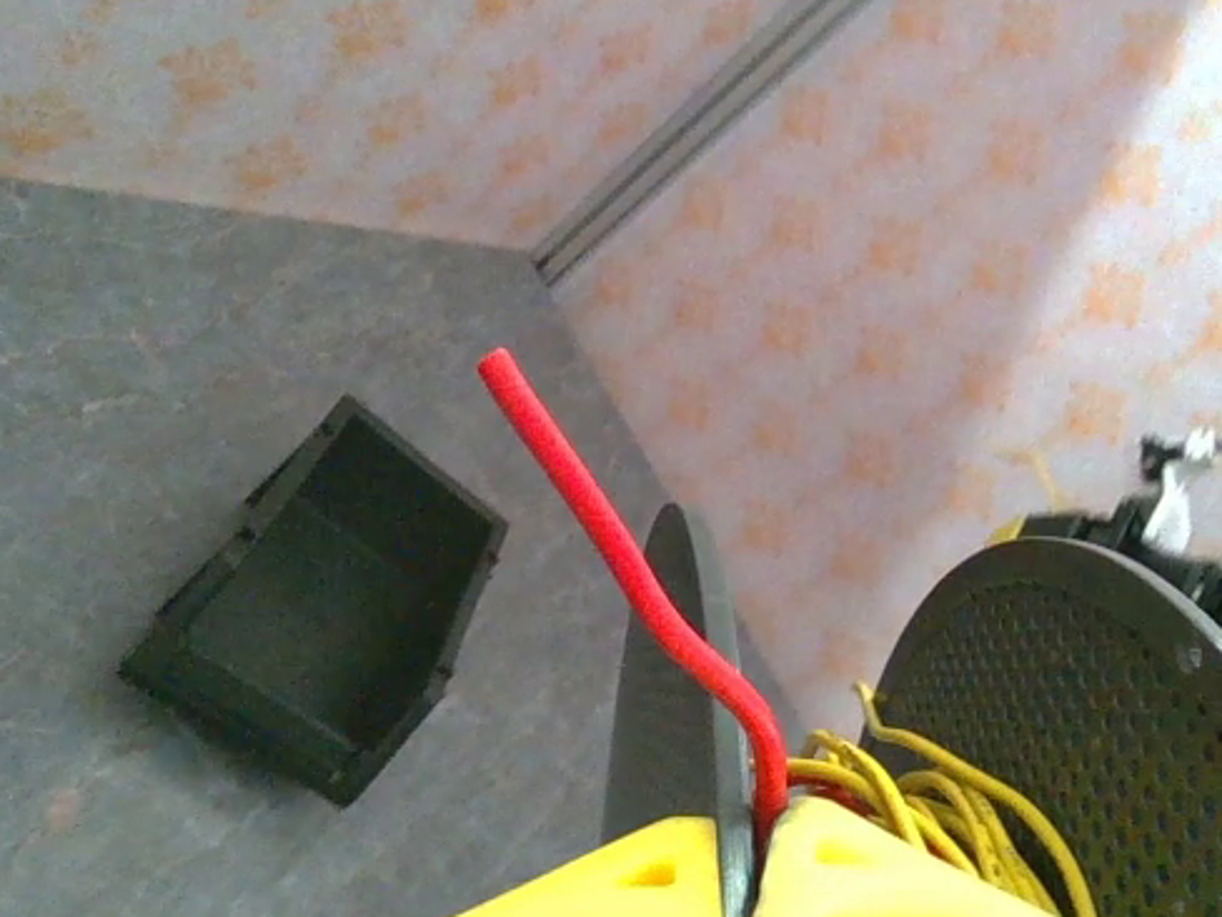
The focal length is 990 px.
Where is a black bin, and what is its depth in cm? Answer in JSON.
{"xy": [334, 602], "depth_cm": 55.7}
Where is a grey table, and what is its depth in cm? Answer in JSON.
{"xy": [106, 389], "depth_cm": 52.0}
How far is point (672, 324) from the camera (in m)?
0.96
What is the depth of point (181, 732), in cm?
45.5
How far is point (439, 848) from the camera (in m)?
0.53
